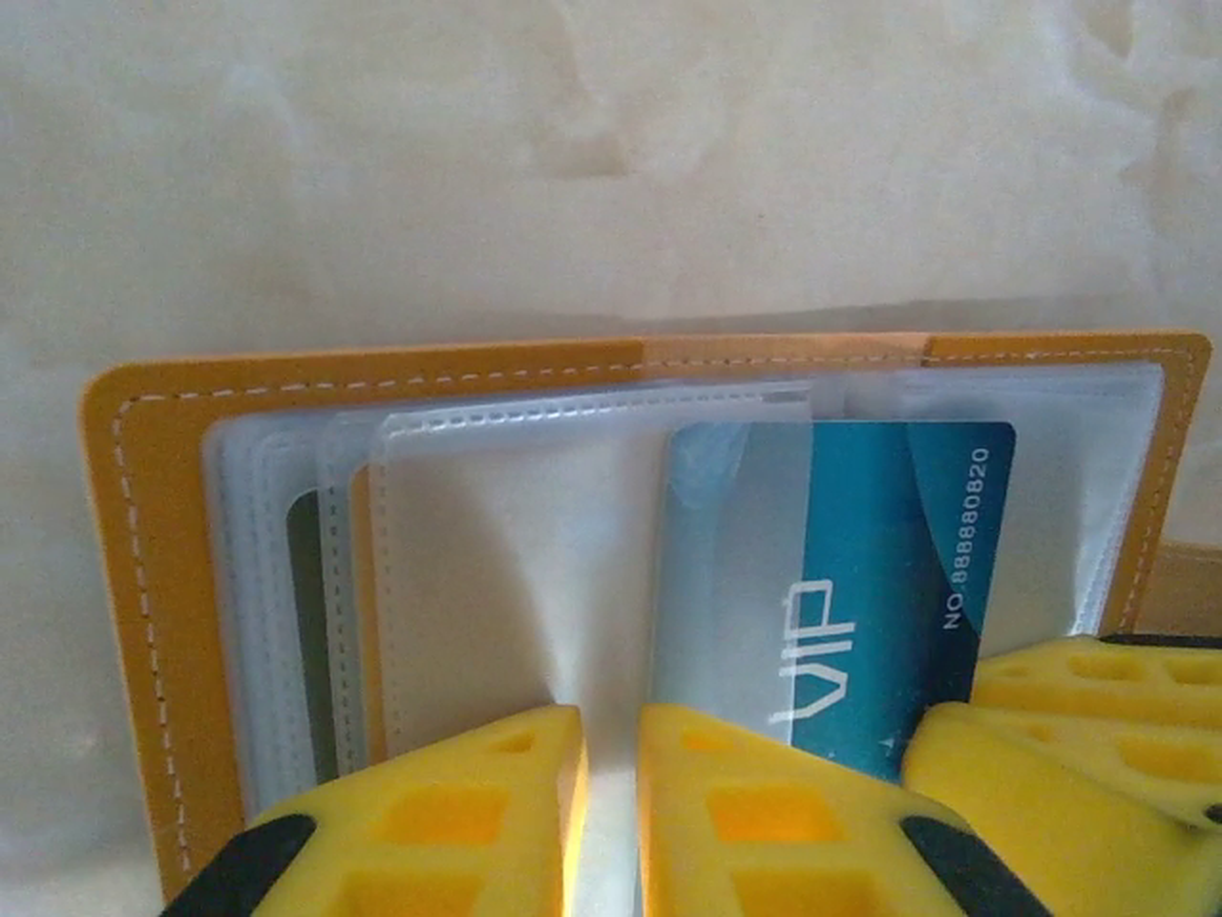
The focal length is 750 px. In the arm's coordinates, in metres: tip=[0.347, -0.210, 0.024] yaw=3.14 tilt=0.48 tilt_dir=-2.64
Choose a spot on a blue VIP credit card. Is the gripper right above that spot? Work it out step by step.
Blue VIP credit card: pixel (860, 574)
Spot straight below the gripper: (602, 735)
Offset right in the image ≈ 0.037 m
Offset up in the image ≈ 0.017 m
Image right, in the arm's axes = (cos(yaw), sin(yaw)) = (cos(3.14), sin(3.14)) = (-1.000, 0.002)
Image up, in the arm's axes = (-sin(yaw), cos(yaw)) = (-0.002, -1.000)
Move = offset right · image right + offset up · image up = 0.037 · (-1.000, 0.002) + 0.017 · (-0.002, -1.000) = (-0.037, -0.017) m
New position = tip + move = (0.347, -0.210) + (-0.037, -0.017) = (0.310, -0.227) m
Distance to move = √((-0.037)² + (-0.017)²) = 0.041 m
Lined up (within 0.02 m)? 0.041 ≥ 0.02, so no
